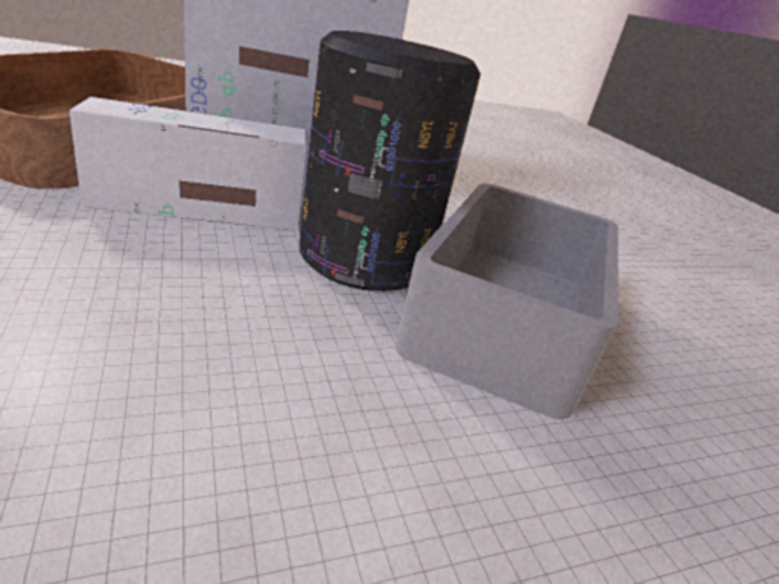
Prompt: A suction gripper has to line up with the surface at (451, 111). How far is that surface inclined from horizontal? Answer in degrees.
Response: 90

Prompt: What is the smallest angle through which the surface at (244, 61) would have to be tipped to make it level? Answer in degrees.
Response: 90

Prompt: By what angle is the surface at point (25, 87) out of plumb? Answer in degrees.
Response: 0

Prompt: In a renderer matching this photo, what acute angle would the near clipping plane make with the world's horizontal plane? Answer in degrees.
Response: 59

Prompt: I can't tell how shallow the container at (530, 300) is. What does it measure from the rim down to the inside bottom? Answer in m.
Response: 0.040

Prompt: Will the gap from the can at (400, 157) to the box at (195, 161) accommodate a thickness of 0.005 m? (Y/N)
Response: Y

